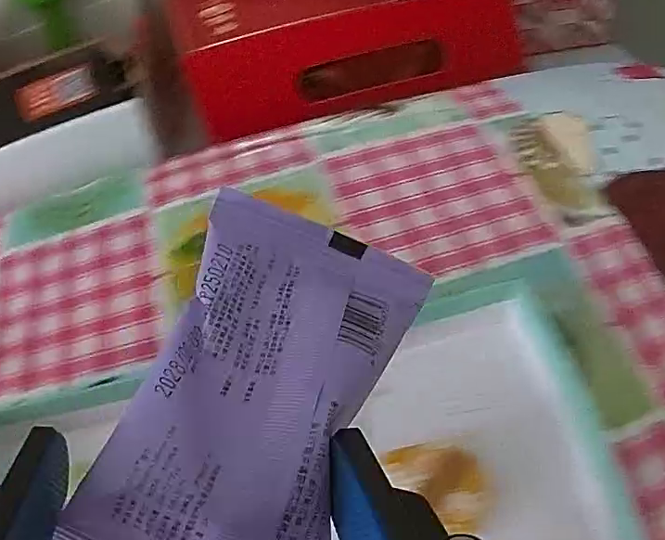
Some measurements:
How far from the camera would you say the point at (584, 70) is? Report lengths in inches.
About 17.4 in.
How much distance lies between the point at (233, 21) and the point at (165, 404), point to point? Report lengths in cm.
About 45.4 cm.
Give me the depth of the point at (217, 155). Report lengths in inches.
About 16.0 in.
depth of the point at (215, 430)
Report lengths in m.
About 0.107 m.
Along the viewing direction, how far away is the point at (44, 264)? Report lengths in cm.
About 35.1 cm.
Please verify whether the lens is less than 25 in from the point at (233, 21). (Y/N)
Y.
